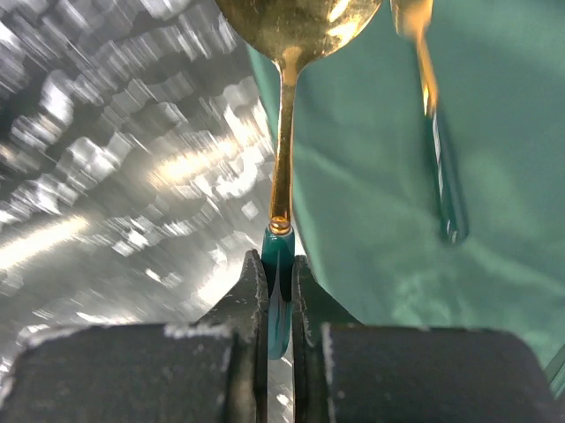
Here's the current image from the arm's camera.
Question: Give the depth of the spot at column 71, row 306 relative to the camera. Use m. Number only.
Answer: 0.292

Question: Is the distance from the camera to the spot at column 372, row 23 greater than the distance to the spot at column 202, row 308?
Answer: No.

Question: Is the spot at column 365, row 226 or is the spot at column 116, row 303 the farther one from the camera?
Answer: spot at column 116, row 303

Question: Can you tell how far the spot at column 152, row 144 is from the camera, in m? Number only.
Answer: 0.263

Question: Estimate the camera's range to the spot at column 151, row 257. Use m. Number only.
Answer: 0.272

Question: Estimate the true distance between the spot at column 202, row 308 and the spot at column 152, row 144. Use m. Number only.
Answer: 0.132

